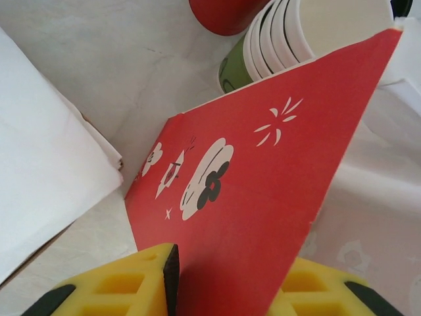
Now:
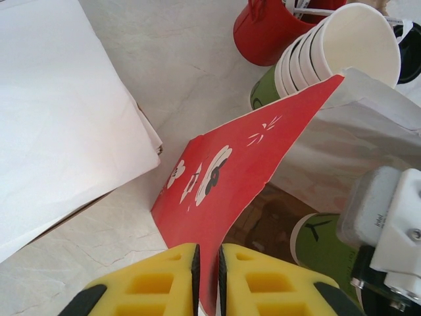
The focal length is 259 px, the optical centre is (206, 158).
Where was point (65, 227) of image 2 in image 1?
[30, 264]
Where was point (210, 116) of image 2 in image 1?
[176, 106]
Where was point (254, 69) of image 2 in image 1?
[219, 41]
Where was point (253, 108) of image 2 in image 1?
[224, 89]
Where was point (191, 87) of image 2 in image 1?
[148, 75]
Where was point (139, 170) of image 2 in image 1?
[99, 194]
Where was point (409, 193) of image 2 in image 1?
out of view
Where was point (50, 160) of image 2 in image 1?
out of view
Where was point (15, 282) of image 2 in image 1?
out of view
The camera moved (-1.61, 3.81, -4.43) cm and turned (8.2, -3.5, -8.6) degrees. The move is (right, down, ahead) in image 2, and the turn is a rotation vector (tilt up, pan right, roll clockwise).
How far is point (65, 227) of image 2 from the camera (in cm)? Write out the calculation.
Same point in image 1: (30, 264)
Lens distortion: small
Corrected for the turn = (30, 264) rotated by (-8.2, 3.5, 8.6) degrees = (25, 277)
Shift in y = 277 - 227 = 50 px
Pixels from centre = 277 - 158 = 119 px
Depth = (focal length × move down - pixels from centre × move ahead) / shift = (259 × 3.81 - 119 × (-4.43)) / 50 = (986.79 - (-527.17)) / 50 = 1513.96 / 50 = 30.3 cm
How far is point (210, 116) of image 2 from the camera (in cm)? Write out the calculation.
Same point in image 1: (176, 106)
Lens distortion: small
Corrected for the turn = (176, 106) rotated by (-8.2, 3.5, 8.6) degrees = (197, 141)
Shift in y = 141 - 116 = 25 px
Pixels from centre = 141 - 158 = -17 px
Depth = (focal length × move down - pixels from centre × move ahead) / shift = (259 × 3.81 - (-17) × (-4.43)) / 25 = (986.79 - 75.31) / 25 = 911.48 / 25 = 36.5 cm
